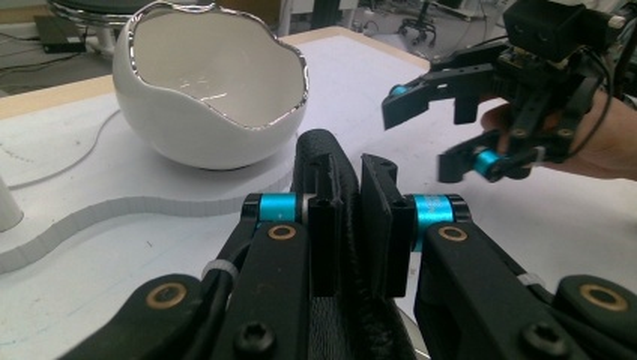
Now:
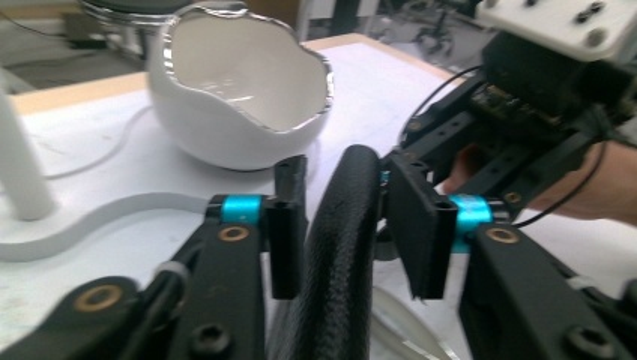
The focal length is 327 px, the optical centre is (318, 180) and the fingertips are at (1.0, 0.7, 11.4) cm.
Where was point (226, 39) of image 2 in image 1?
[195, 35]
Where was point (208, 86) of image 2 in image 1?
[178, 84]
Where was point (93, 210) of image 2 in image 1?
[64, 219]
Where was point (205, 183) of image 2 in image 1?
[180, 185]
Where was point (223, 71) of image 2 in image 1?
[194, 68]
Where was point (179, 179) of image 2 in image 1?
[154, 181]
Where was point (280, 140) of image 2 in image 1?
[255, 137]
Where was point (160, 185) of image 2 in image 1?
[133, 189]
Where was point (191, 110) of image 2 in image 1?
[160, 110]
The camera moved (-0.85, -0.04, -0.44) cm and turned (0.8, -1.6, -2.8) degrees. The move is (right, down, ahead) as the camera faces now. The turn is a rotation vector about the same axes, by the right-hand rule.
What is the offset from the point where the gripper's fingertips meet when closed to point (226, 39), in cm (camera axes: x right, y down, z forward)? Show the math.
Match in image 1: (195, 35)
Lens distortion: small
With the camera's turn undone = (195, 35) rotated by (-0.8, 1.6, 2.8) degrees = (213, 36)
Disparity in x = 213 - 226 = -13 px
Pixels from centre = 213 - 318 = -105 px
Depth = (focal length × move right - pixels from centre × move ahead) / disparity = (327 × (-0.85) - (-105) × (-0.44)) / (-13) = (-277.95 - 46.2) / (-13) = -324.15 / (-13) = 24.9 cm
Right of the camera = (x - centre x) × depth / focal length = (226 - 318) × 24.9 / 327 = -7.0 cm
Down from the camera = (y - centre y) × depth / focal length = (39 - 180) × 24.9 / 327 = -10.7 cm
Offset = (right, down, depth) - fingertips = (-7.0, -10.7, 24.9) - (1.0, 0.7, 11.4) = (-8.0, -11.4, 13.5) cm
Would the fingertips close on that exact spot? no
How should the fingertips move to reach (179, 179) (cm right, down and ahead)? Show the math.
Match in image 1: (154, 181)
Lens distortion: small
With the camera's turn undone = (154, 181) rotated by (-0.8, 1.6, 2.8) degrees = (165, 178)
Disparity in x = 165 - 179 = -14 px
Pixels from centre = 165 - 318 = -153 px
Depth = (focal length × move right - pixels from centre × move ahead) / disparity = (327 × (-0.85) - (-153) × (-0.44)) / (-14) = (-277.95 - 67.32) / (-14) = -345.27 / (-14) = 24.7 cm
Right of the camera = (x - centre x) × depth / focal length = (179 - 318) × 24.7 / 327 = -10.5 cm
Down from the camera = (y - centre y) × depth / focal length = (179 - 180) × 24.7 / 327 = -0.1 cm
Offset = (right, down, depth) - fingertips = (-10.5, -0.1, 24.7) - (1.0, 0.7, 11.4) = (-11.5, -0.8, 13.3) cm
Would the fingertips close on that exact spot? no
